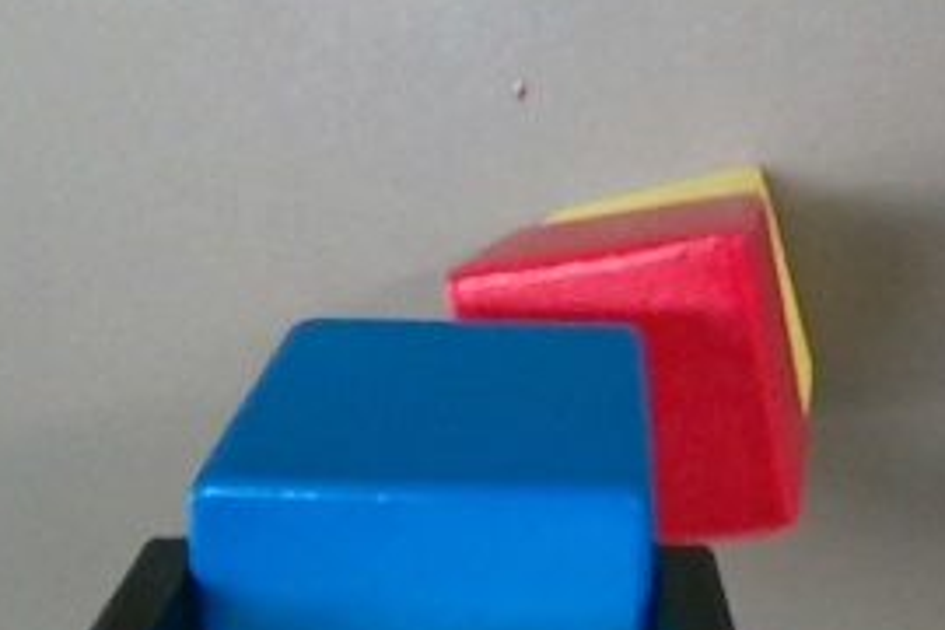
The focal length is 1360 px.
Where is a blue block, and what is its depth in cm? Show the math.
Position in the image: (428, 596)
Opposite edges: (195, 599), (654, 609)
Size in the image = sqrt((654 - 195)^2 + (609 - 599)^2) = 459 px
Physical size: about 4.9 cm
Distance = focal length * physical size / size in the image = 1360 * 4.9 / 459 = 14.5 cm
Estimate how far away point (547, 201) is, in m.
0.311
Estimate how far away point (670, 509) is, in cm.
20.8
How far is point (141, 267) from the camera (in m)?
0.335
